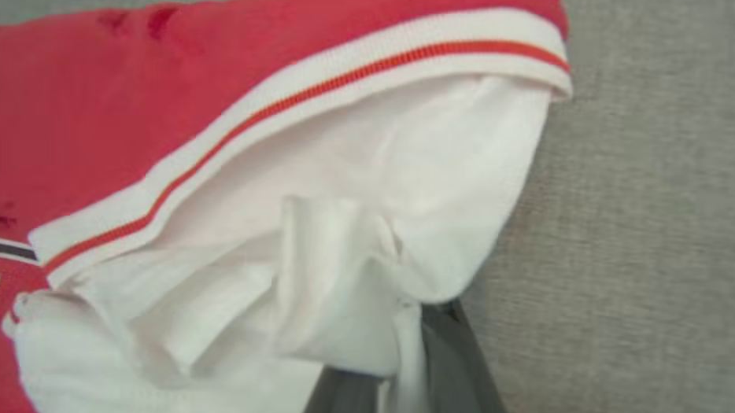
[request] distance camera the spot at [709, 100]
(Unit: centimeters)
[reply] 10.2 centimeters
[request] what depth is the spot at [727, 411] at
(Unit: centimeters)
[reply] 8.5 centimeters
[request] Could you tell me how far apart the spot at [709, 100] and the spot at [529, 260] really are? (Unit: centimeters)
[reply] 6.9 centimeters
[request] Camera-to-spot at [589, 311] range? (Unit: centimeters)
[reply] 9.7 centimeters
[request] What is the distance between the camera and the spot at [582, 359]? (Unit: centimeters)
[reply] 9.5 centimeters
